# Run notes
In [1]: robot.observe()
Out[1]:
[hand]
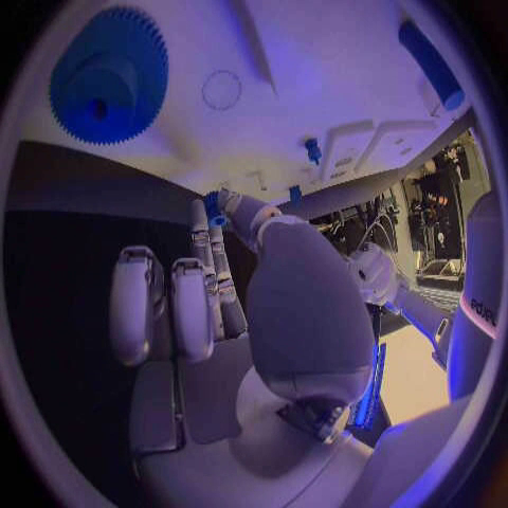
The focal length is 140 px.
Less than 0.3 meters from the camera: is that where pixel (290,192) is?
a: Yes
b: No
a: Yes
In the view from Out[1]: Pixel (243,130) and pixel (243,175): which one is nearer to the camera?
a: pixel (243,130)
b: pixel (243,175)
a: pixel (243,130)
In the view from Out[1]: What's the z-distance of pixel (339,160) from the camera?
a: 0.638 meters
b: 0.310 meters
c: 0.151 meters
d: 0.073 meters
c: 0.151 meters
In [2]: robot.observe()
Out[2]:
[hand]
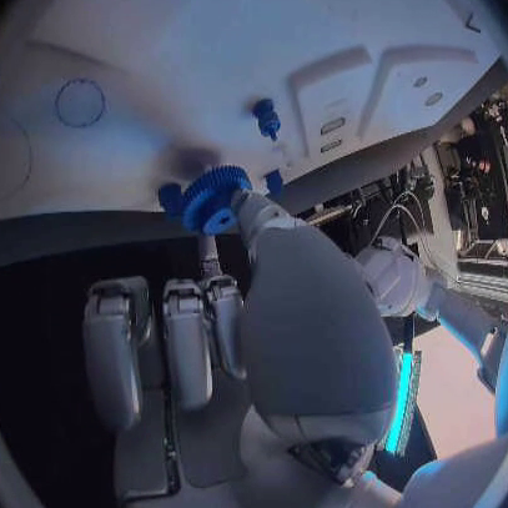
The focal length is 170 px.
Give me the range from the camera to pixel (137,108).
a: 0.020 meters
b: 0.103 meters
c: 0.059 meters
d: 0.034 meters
c: 0.059 meters
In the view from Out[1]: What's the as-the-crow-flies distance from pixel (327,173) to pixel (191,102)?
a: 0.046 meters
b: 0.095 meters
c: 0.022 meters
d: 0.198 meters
d: 0.198 meters
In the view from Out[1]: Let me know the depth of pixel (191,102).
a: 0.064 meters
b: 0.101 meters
a: 0.064 meters
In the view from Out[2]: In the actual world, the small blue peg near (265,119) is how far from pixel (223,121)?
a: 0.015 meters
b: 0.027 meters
b: 0.027 meters
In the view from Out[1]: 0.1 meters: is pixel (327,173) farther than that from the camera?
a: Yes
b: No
a: Yes
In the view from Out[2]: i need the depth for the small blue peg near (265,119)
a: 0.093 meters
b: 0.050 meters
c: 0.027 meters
a: 0.093 meters
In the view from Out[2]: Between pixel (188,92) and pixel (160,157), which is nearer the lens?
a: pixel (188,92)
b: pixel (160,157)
a: pixel (188,92)
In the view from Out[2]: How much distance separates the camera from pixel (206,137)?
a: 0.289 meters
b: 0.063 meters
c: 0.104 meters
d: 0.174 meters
c: 0.104 meters
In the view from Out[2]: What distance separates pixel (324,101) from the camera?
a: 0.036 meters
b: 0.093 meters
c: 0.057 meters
b: 0.093 meters
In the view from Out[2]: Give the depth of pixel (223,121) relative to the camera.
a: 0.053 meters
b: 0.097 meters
b: 0.097 meters
